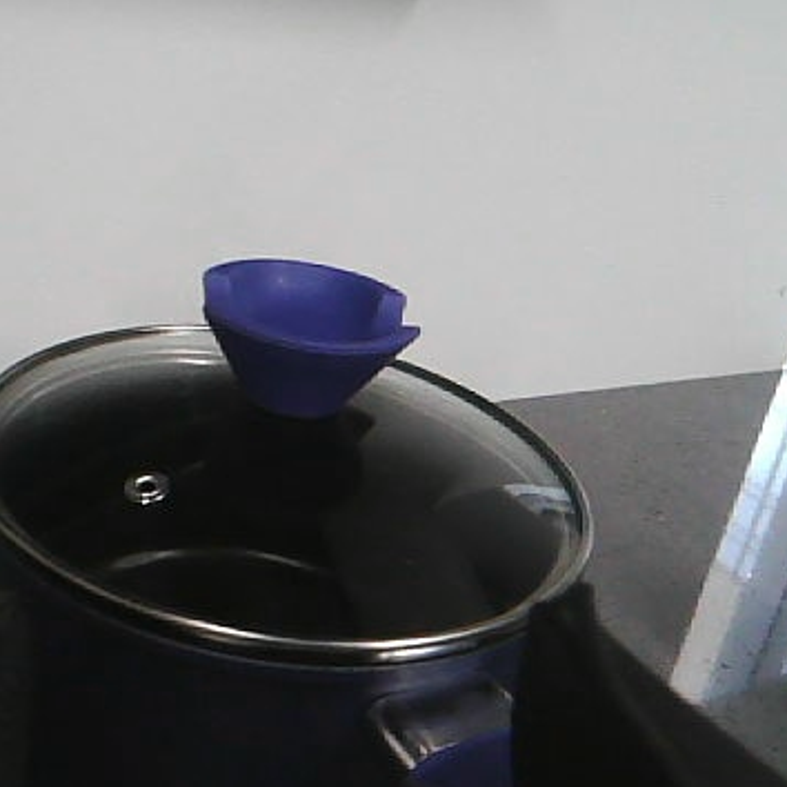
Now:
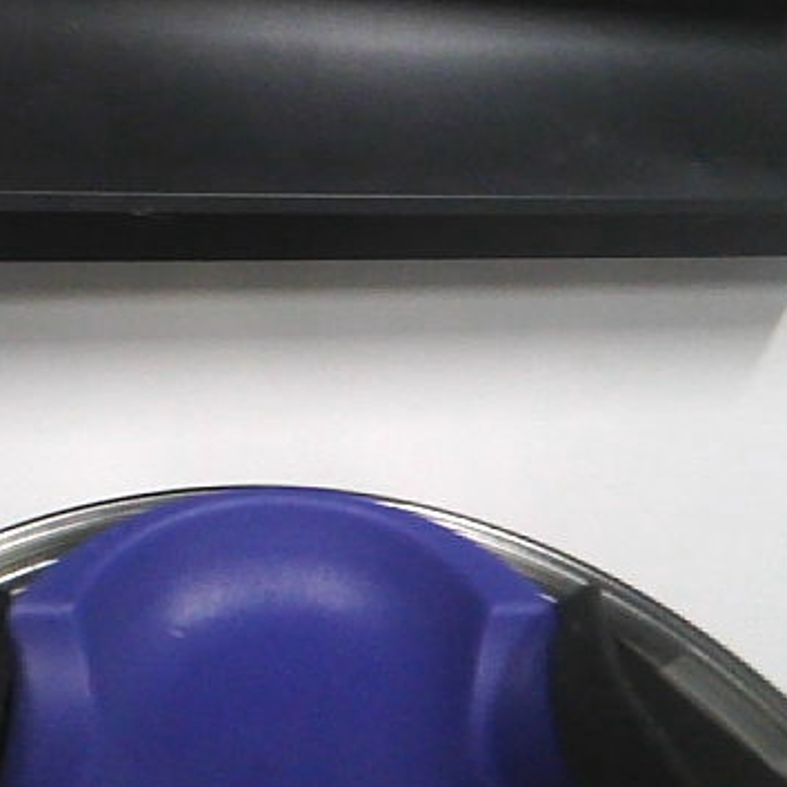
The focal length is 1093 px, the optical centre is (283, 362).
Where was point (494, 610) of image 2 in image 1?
moved
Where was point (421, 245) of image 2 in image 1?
out of view
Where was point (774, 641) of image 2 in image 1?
[413, 264]
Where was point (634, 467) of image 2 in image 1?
[302, 92]
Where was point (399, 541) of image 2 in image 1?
moved
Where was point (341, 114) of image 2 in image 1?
out of view
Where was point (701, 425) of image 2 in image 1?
[360, 59]
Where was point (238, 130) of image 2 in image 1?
out of view
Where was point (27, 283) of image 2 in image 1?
out of view
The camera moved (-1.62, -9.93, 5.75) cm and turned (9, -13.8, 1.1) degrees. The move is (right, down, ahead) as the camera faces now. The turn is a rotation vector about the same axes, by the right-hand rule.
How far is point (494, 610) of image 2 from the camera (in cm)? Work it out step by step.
Same point in image 1: it moved, so can't triangulate
Estimated depth ≈ 11.0 cm
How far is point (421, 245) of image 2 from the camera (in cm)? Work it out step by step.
Same point in image 1: out of view, so can't triangulate
Estimated depth ≈ 37.7 cm
